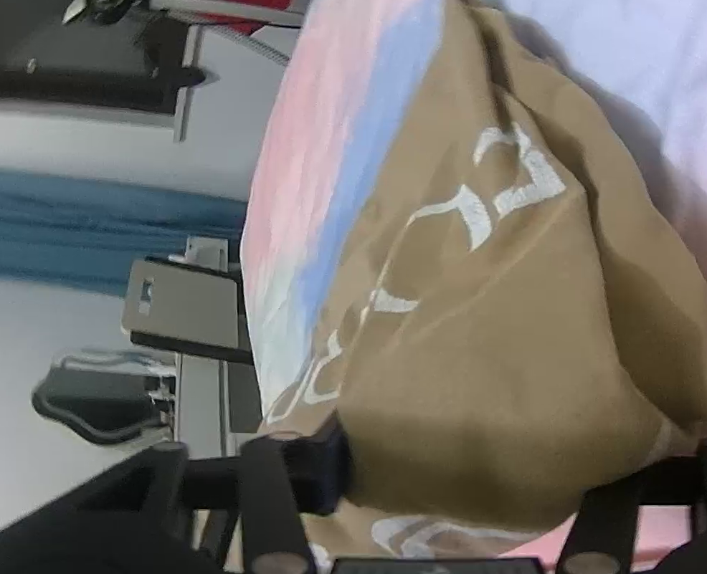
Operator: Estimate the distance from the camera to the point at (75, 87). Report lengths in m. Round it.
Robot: ~1.7 metres.
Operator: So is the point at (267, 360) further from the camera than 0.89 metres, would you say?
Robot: No.
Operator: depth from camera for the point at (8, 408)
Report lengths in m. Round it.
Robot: ~1.6 metres.
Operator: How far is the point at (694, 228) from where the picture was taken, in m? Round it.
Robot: ~0.1 metres.
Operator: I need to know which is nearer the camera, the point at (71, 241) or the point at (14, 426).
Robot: The point at (14, 426).
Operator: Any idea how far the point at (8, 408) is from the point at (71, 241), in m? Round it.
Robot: ~0.7 metres.
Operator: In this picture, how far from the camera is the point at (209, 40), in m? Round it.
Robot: ~1.6 metres.
